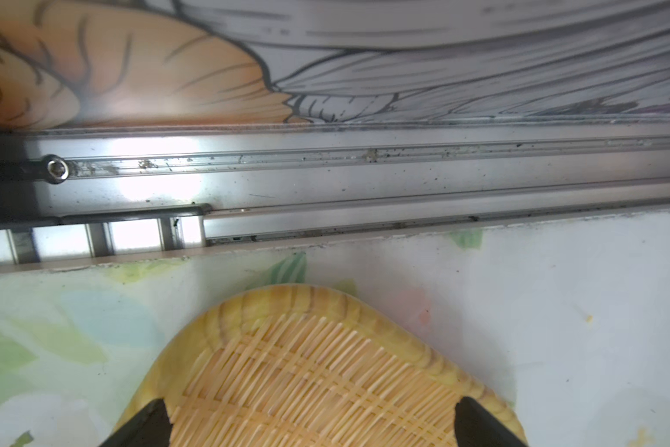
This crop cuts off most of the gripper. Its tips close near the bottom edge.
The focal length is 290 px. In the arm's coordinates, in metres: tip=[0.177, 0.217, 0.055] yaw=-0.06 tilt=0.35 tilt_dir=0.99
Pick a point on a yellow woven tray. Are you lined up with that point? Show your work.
Yellow woven tray: pixel (311, 399)
Spot straight below the gripper: (297, 365)
Error right in the image ~ 0.006 m
Error up in the image ~ -0.019 m
Image right, in the arm's axes = (cos(yaw), sin(yaw)) = (cos(-0.06), sin(-0.06)) = (0.998, -0.060)
Image up, in the arm's axes = (-sin(yaw), cos(yaw)) = (0.060, 0.998)
Move = error right * image right + error up * image up = 0.006 * (0.998, -0.060) + (-0.019) * (0.060, 0.998) = (0.005, -0.019) m
Target = tip + move = (0.177, 0.217) + (0.005, -0.019) = (0.182, 0.198) m
Distance to move = sqrt(0.005**2 + (-0.019)**2) = 0.01965 m
Lined up (within 0.02 m)? 0.01965 < 0.02, so yes
